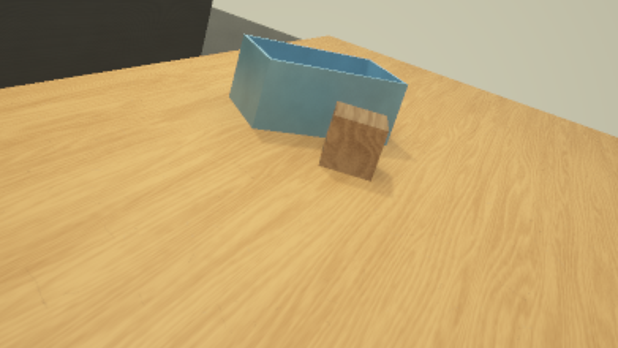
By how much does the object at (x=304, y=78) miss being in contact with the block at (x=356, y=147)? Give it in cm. 3
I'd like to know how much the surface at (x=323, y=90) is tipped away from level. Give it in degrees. 90
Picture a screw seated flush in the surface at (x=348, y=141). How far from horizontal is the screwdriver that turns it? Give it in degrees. 0
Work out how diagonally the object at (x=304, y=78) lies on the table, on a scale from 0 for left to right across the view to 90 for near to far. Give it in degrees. 22
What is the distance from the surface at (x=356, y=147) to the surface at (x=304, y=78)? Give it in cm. 9
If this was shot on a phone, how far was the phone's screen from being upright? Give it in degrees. 22
